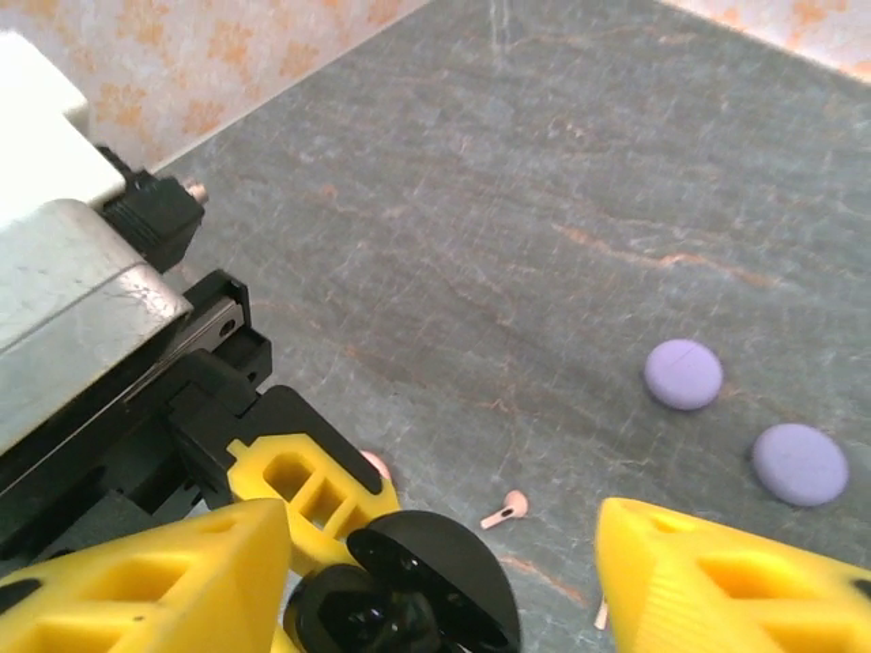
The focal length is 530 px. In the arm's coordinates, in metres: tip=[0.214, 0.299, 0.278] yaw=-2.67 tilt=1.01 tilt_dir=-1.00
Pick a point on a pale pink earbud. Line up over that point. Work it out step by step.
Pale pink earbud: at (515, 509)
Where the gripper would land: (462, 547)
Error right in the picture ≈ 0.008 m
Error up in the picture ≈ 0.055 m
Picture right, in the arm's axes = (cos(yaw), sin(yaw)) = (cos(-2.67), sin(-2.67)) = (-0.891, -0.454)
Picture up, in the arm's axes = (-sin(yaw), cos(yaw)) = (0.454, -0.891)
Move = error right × picture right + error up × picture up = 0.008 × (-0.891, -0.454) + 0.055 × (0.454, -0.891) = (0.018, -0.053) m
Target = tip + move = (0.214, 0.299) + (0.018, -0.053) = (0.232, 0.246) m
Distance to move = √(0.018² + (-0.053)²) = 0.056 m
Already lined up (within 0.02 m)? 0.056 ≥ 0.02, so no
